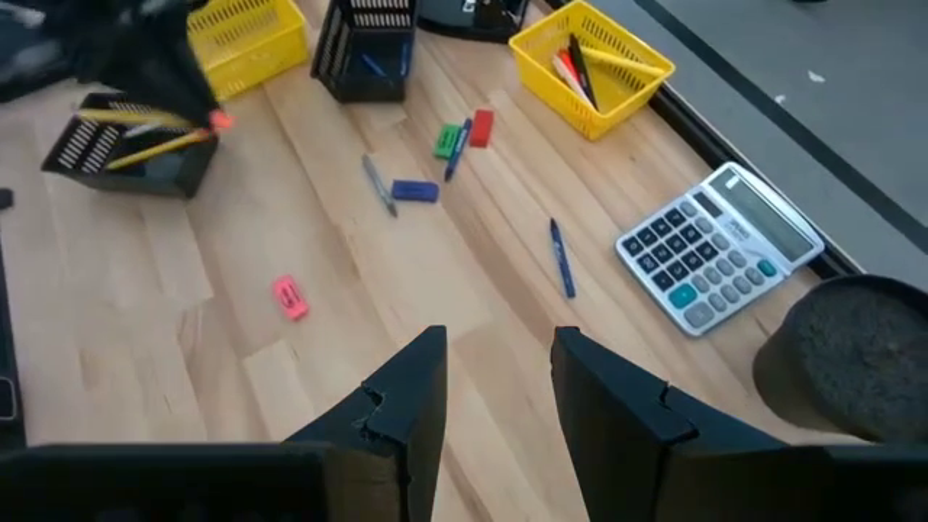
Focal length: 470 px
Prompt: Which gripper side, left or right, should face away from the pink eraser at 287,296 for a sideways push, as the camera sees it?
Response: Right

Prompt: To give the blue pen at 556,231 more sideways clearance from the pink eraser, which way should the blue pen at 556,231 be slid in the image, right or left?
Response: Right

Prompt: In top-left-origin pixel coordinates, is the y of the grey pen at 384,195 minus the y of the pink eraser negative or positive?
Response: Negative

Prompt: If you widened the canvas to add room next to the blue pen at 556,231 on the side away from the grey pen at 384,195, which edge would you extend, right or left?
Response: Right

